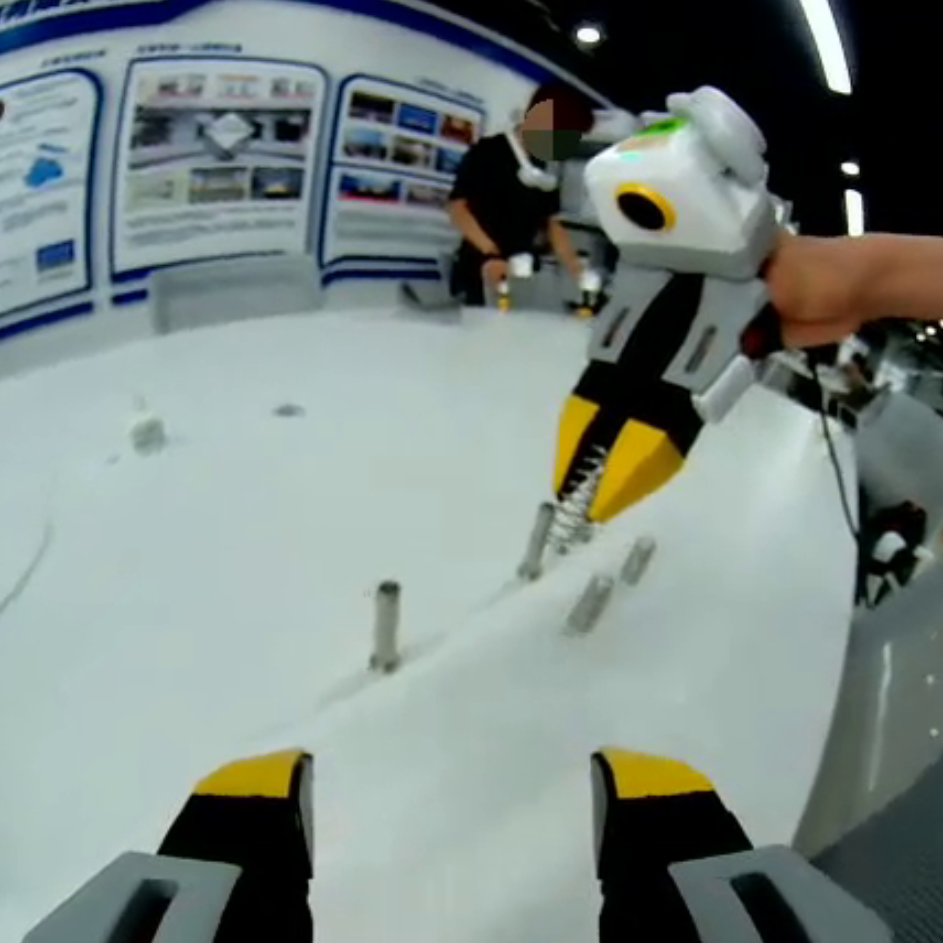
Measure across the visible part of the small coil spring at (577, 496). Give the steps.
Physical size ≈ 4.2 cm
Edges: (567, 550), (585, 460)
Size in the image = √((585 − 567)² + (550 − 460)²) = 92 px
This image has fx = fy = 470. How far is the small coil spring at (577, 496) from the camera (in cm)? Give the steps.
Distance = focal length × physical size ÷ size in the image = 470 × 4.2 ÷ 92 = 21.5 cm
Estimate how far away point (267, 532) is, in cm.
32.7
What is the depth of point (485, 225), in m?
1.32
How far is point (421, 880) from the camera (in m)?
0.16
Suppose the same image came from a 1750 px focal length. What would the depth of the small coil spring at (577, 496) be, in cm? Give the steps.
Distance = focal length × physical size ÷ size in the image = 1750 × 4.2 ÷ 92 = 79.9 cm
